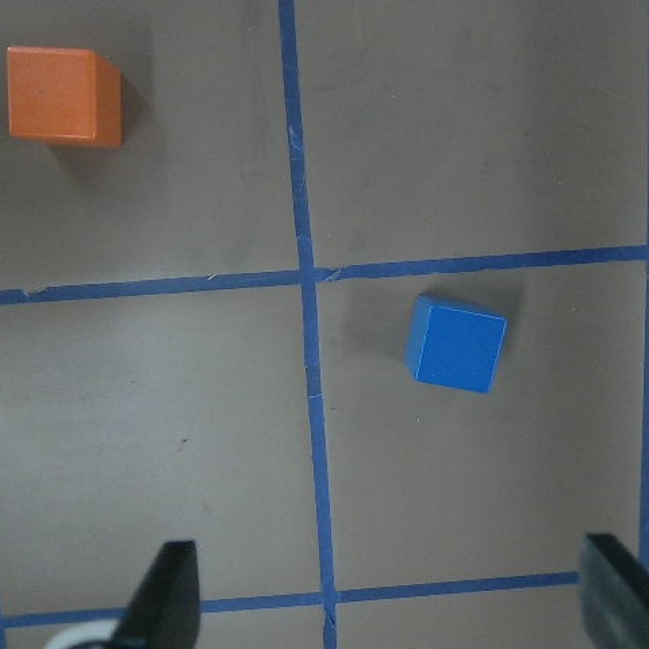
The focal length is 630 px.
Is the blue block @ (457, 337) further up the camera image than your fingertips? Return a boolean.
true

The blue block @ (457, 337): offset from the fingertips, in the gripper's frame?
6.0 cm to the right; 2.5 cm up; 22.8 cm forward

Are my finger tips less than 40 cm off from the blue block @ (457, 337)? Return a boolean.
true

